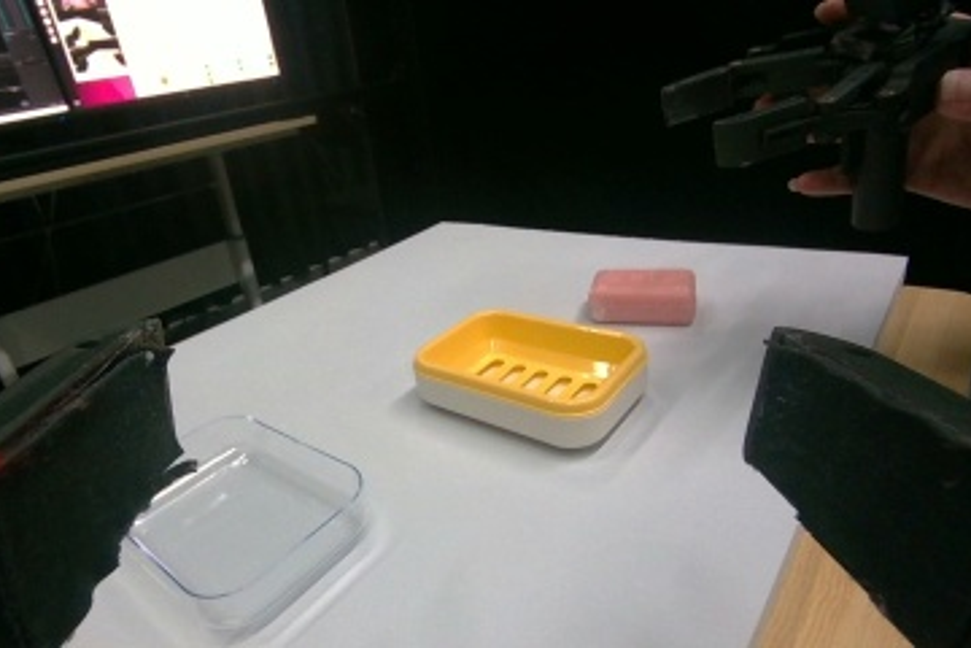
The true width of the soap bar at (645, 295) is 4.4cm.
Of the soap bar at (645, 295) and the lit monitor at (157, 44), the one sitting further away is the lit monitor.
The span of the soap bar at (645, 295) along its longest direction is 7.4cm.
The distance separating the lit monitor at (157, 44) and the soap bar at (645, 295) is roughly 168.7cm.
